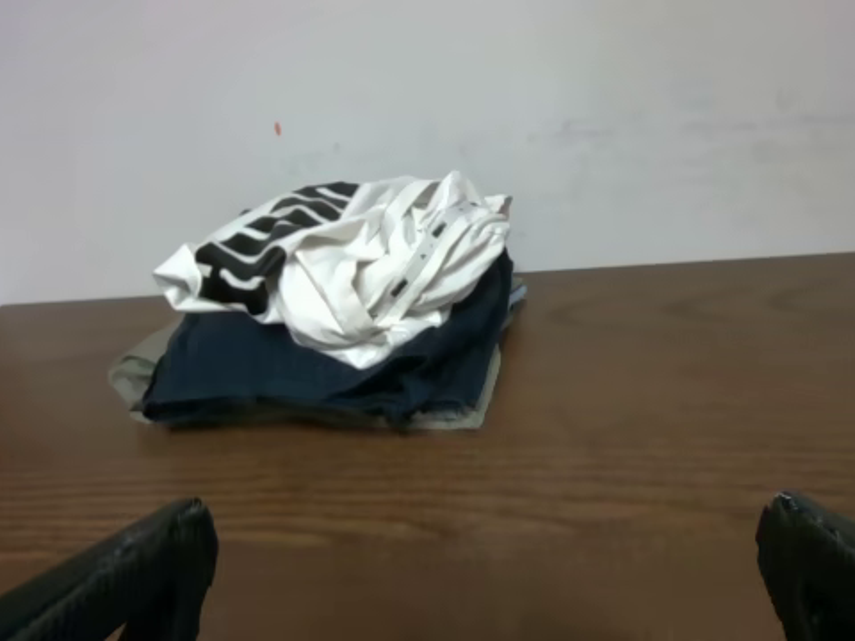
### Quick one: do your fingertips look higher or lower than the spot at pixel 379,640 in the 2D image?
Higher.

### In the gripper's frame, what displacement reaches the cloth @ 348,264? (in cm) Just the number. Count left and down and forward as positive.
9, 6, 29

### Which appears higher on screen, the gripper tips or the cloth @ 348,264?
The cloth @ 348,264.

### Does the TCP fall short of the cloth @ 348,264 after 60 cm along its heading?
No.

